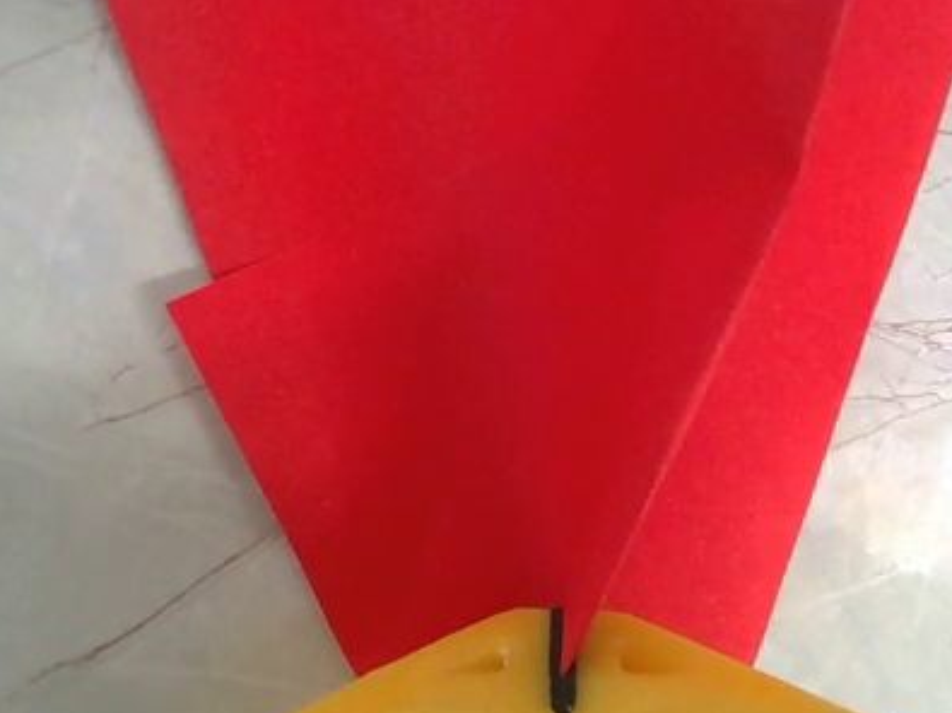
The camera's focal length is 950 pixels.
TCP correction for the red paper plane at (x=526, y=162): left: 0 centimetres, up: 4 centimetres
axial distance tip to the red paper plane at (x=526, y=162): 3 centimetres
